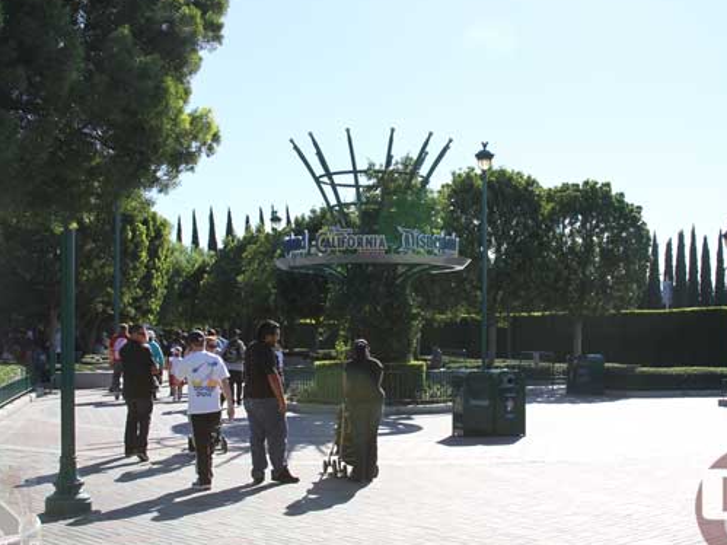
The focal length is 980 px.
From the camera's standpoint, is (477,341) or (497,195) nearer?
(497,195)

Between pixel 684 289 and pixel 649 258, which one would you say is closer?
pixel 649 258

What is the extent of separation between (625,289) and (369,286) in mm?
17686

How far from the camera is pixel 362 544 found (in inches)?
295

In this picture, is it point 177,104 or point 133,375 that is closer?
point 177,104

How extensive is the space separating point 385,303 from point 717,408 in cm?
766

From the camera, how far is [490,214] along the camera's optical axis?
34.0m

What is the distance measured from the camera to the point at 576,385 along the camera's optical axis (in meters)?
26.3

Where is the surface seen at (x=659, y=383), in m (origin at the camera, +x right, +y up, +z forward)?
(7.99, -3.01, 26.30)

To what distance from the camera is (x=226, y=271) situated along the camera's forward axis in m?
53.1

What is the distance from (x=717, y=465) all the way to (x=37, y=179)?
8371 millimetres

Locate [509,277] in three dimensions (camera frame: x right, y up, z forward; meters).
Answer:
(5.05, -0.18, 33.86)

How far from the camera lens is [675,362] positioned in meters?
37.8

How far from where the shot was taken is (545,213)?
115ft

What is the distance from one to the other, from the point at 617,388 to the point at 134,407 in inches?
665

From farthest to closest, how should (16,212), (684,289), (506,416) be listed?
(684,289), (506,416), (16,212)

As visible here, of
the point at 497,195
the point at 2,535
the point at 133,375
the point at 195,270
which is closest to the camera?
the point at 2,535

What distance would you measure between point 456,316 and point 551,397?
13.9 m

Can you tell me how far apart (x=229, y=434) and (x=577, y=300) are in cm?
2196

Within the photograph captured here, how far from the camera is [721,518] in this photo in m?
8.42

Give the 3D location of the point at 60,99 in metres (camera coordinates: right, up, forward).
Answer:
(-2.45, 1.39, 8.02)

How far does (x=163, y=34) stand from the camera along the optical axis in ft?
29.5

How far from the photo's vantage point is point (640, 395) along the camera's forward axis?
25.6m
